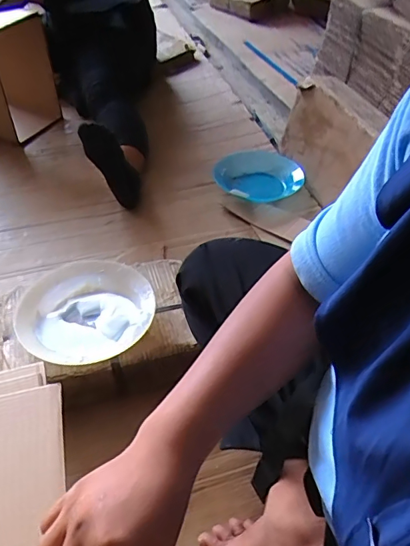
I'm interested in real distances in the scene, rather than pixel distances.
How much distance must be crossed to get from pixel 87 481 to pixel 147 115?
1.129 metres

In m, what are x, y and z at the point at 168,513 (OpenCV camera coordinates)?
(-0.026, 0.171, 0.325)

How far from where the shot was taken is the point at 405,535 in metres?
0.232

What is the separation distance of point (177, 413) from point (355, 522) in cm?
14.7

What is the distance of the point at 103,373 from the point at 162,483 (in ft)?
1.219

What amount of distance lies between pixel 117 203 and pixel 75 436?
0.571 m

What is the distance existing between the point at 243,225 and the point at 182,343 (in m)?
0.400

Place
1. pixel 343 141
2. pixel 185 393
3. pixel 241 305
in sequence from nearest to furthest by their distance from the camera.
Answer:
pixel 185 393
pixel 241 305
pixel 343 141

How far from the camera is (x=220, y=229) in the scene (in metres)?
1.029

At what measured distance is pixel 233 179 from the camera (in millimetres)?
1140

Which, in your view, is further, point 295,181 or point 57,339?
point 295,181

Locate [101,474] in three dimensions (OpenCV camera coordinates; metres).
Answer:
(-0.078, 0.152, 0.345)

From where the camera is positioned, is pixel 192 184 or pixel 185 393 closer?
pixel 185 393

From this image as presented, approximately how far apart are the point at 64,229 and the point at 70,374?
0.437 meters

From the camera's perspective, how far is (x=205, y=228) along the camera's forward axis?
40.84 inches

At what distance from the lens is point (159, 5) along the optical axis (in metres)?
1.871

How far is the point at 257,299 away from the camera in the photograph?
0.418 m

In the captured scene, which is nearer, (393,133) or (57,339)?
(393,133)

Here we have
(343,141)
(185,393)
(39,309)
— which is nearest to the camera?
(185,393)

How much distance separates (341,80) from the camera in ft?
3.636

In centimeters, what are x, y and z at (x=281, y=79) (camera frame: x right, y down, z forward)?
(25.1, -63.5, 150.4)

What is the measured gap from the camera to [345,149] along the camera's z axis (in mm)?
1025

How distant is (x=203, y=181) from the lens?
45.07 inches
